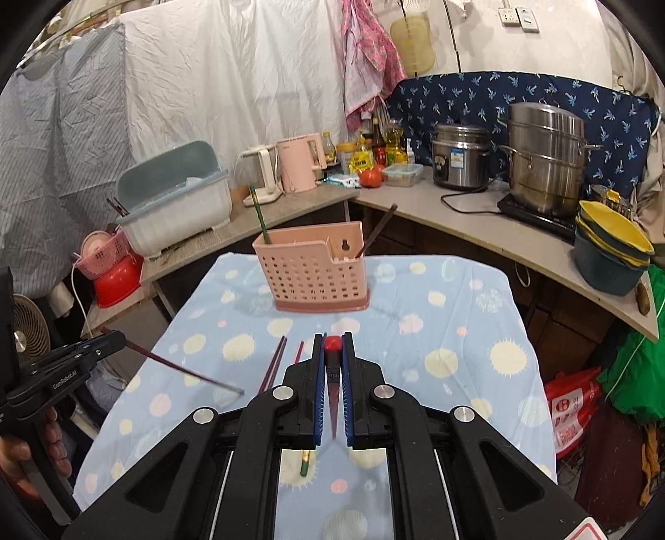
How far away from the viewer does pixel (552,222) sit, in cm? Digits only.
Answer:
53
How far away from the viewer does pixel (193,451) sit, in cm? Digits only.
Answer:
5
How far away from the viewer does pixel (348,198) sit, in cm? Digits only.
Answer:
90
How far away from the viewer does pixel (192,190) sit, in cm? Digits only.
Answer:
67
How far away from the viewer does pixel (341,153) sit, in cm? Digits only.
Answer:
111
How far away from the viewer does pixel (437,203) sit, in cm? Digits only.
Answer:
79
